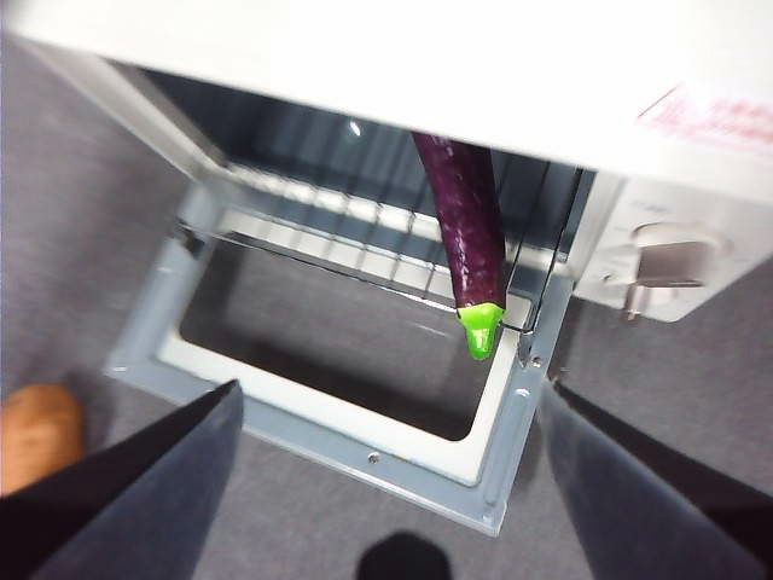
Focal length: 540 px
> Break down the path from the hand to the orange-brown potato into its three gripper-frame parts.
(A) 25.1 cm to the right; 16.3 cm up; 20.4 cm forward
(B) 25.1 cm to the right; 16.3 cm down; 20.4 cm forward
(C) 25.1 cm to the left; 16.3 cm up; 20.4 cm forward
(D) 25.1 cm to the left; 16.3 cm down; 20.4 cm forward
(D) 25.1 cm to the left; 16.3 cm down; 20.4 cm forward
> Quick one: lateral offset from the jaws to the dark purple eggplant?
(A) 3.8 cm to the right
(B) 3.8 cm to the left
(A) 3.8 cm to the right
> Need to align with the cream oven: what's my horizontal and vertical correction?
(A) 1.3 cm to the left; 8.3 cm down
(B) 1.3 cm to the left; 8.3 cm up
(B) 1.3 cm to the left; 8.3 cm up
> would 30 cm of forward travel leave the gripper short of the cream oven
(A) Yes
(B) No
(B) No
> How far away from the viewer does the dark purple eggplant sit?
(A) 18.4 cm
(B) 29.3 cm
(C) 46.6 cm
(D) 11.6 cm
(B) 29.3 cm
